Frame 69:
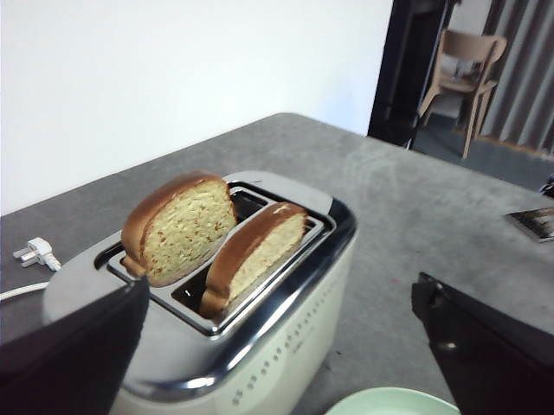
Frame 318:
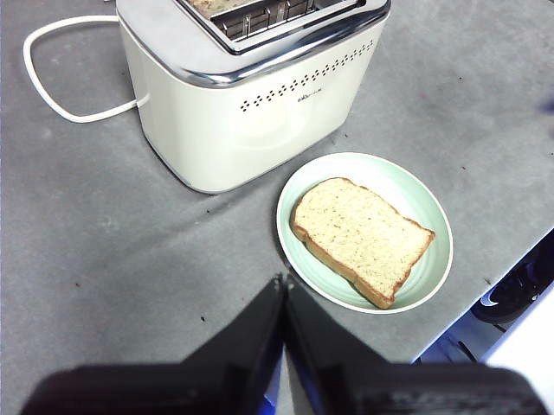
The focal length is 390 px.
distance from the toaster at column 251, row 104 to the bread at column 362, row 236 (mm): 189
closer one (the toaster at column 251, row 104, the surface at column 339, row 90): toaster at column 251, row 104
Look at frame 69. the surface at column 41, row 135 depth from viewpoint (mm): 616
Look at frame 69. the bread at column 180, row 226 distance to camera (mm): 302
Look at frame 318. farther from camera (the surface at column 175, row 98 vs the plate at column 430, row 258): plate at column 430, row 258
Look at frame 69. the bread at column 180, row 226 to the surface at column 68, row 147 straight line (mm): 467
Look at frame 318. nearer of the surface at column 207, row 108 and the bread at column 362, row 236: surface at column 207, row 108
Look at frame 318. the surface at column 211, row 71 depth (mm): 299
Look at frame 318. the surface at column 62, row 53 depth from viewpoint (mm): 535
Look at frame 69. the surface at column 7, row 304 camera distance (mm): 476
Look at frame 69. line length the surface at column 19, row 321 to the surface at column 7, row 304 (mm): 37
